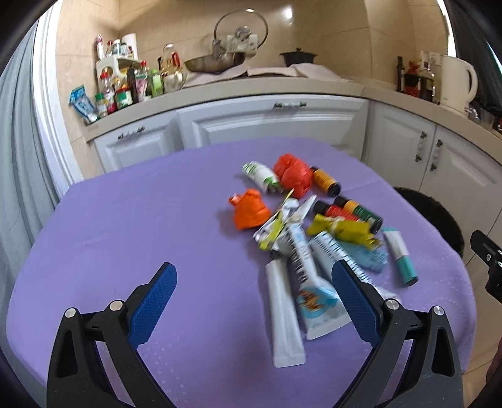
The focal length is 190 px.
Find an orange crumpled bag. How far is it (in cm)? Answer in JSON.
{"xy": [249, 211], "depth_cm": 20.3}
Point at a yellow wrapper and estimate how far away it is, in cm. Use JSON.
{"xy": [342, 231], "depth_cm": 17.6}
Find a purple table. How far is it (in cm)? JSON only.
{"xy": [125, 226], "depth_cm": 24.7}
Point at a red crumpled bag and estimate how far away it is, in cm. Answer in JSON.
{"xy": [293, 176], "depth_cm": 24.9}
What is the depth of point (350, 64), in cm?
74.7
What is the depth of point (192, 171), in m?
0.364
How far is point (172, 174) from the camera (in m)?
0.363
